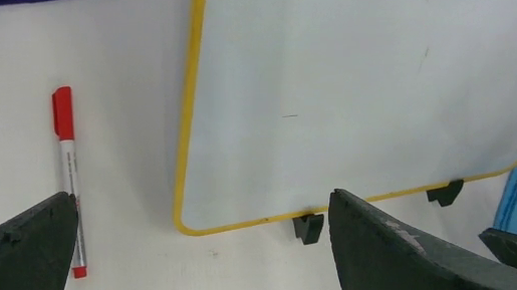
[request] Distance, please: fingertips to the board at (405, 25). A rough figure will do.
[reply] 7 inches
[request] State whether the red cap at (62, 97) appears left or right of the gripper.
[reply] left
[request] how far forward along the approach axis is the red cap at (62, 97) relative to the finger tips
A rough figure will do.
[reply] 6 inches
